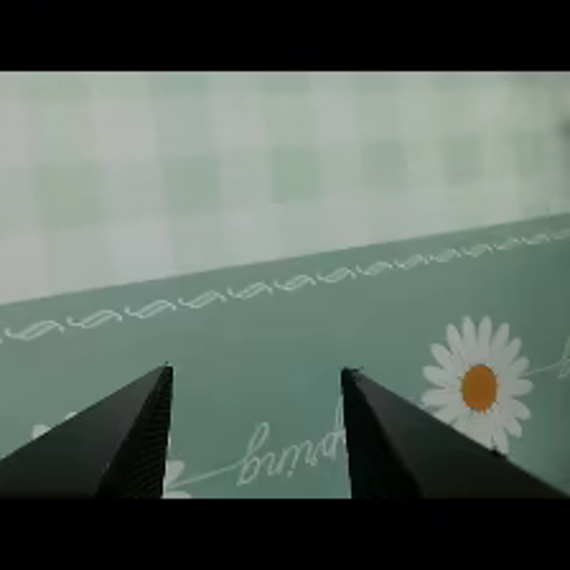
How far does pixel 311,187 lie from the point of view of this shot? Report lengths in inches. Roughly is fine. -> 17 in.
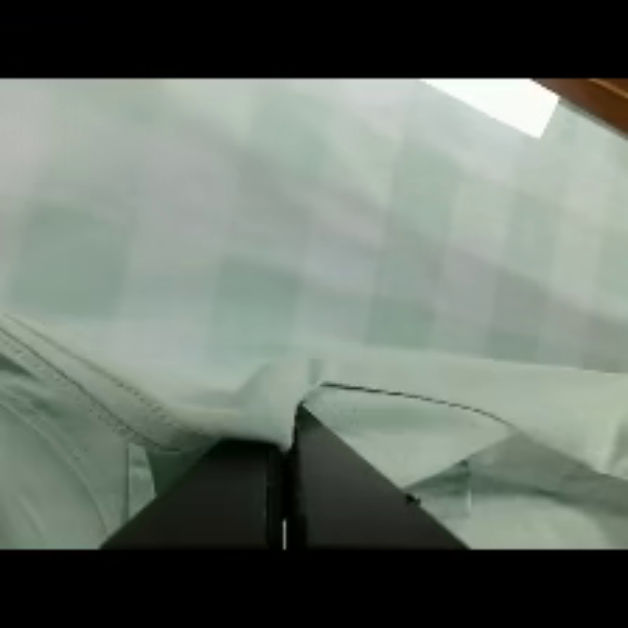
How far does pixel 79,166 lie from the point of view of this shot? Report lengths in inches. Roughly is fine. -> 10 in.
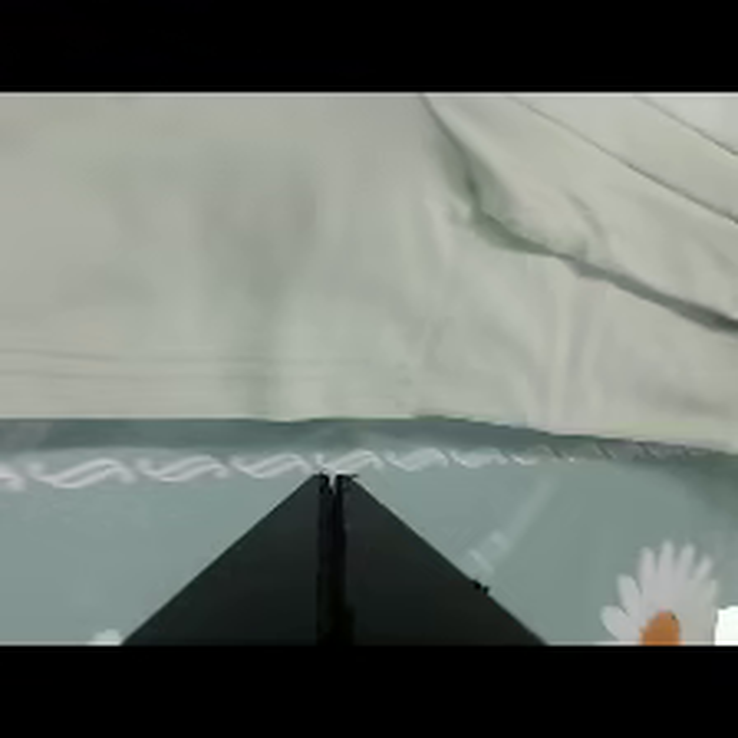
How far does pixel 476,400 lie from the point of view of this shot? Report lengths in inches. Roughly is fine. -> 14 in.
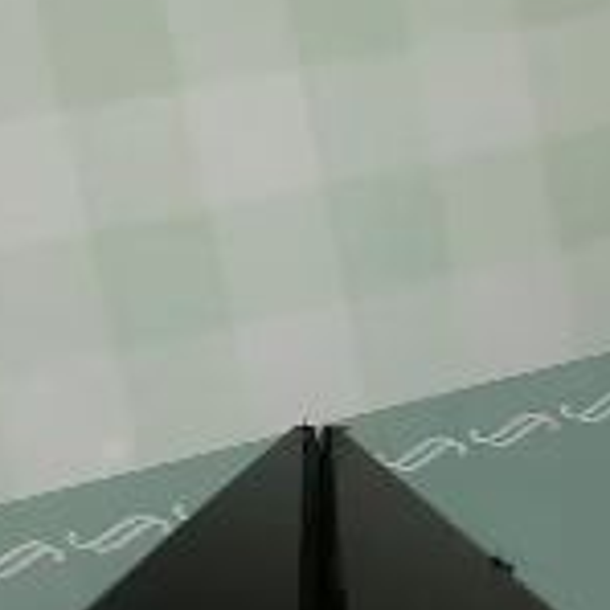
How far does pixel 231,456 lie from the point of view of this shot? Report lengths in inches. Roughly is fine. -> 13 in.
